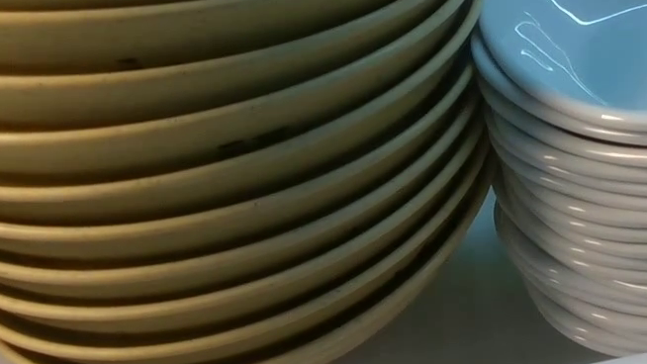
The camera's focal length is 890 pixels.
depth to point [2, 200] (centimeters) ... 23.2
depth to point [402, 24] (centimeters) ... 23.1
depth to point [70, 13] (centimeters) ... 19.0
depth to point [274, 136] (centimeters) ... 22.1
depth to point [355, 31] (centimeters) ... 21.5
